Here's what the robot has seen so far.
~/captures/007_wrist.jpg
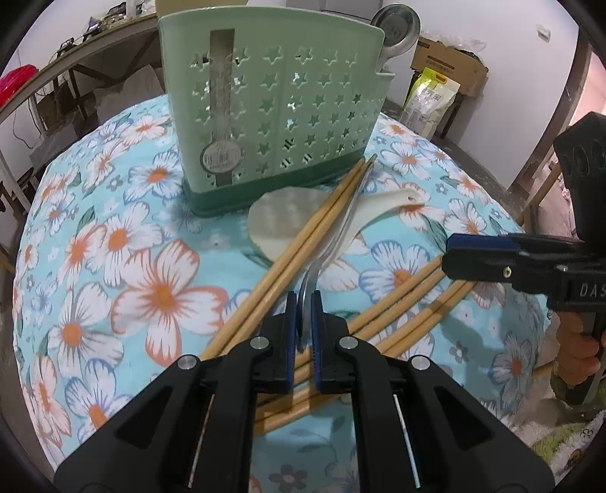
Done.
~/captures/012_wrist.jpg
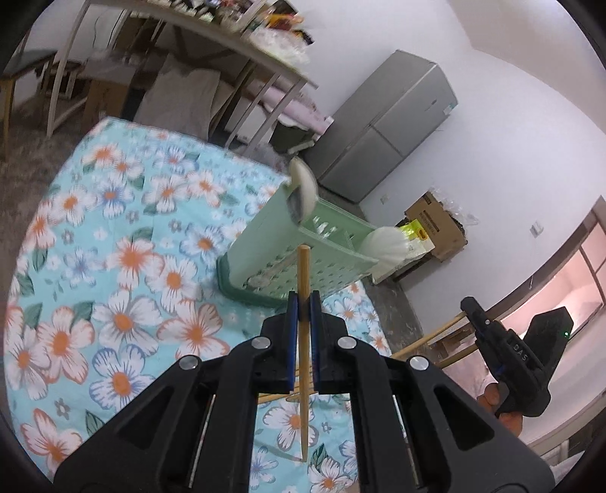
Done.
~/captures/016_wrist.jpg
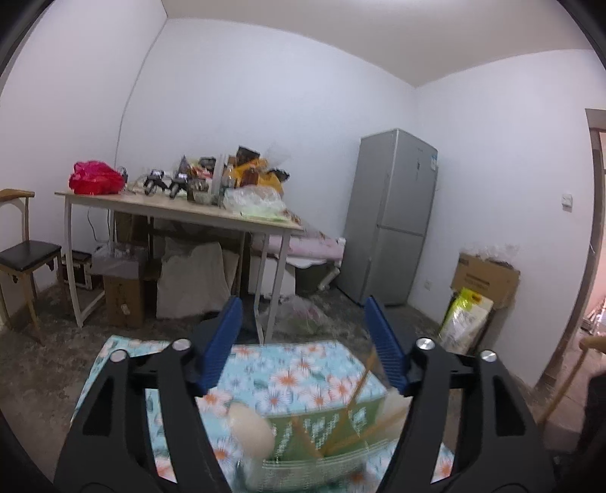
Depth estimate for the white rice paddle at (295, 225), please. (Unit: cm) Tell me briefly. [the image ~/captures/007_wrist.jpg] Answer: 16.3 centimeters from the camera.
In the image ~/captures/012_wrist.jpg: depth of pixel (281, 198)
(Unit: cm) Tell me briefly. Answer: Roughly 20.8 centimeters.
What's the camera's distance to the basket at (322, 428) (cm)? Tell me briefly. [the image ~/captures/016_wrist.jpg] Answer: Its depth is about 20.4 centimeters.
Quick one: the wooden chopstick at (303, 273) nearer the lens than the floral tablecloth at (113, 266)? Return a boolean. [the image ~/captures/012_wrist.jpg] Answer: true
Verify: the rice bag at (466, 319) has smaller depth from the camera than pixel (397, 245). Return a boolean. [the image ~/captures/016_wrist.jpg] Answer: true
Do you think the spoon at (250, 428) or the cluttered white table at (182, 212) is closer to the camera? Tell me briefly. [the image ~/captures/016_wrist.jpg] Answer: The closer one is the spoon.
